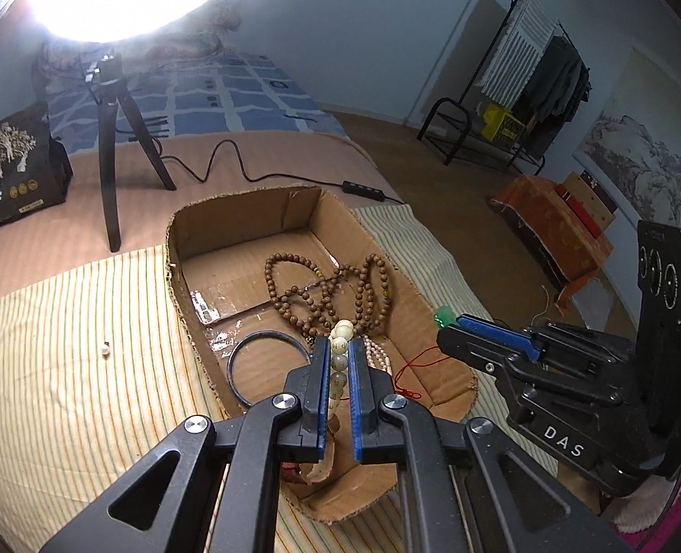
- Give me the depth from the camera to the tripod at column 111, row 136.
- The camera is 0.183 meters from the tripod at column 111, row 136.
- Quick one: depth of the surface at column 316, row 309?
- It's 0.255 meters away.
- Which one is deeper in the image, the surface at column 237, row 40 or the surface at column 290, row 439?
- The surface at column 237, row 40 is farther.
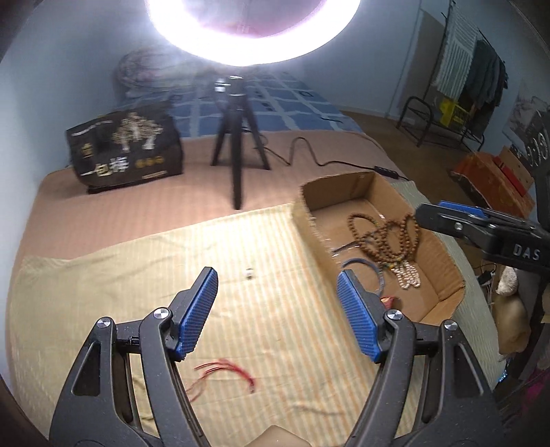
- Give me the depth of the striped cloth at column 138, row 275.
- The camera is 0.239 meters from the striped cloth at column 138, row 275.
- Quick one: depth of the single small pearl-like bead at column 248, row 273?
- It's 0.267 meters away.
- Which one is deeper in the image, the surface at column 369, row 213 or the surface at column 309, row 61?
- The surface at column 309, row 61 is farther.
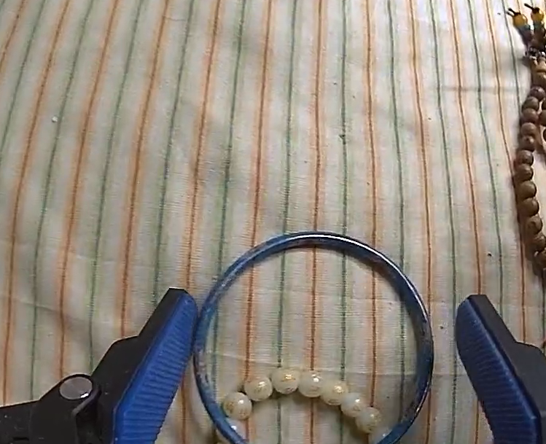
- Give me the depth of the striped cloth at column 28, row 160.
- The camera is 0.123 meters from the striped cloth at column 28, row 160.
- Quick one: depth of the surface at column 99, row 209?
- It's 0.125 meters away.
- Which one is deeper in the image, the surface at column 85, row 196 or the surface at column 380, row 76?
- The surface at column 380, row 76 is farther.
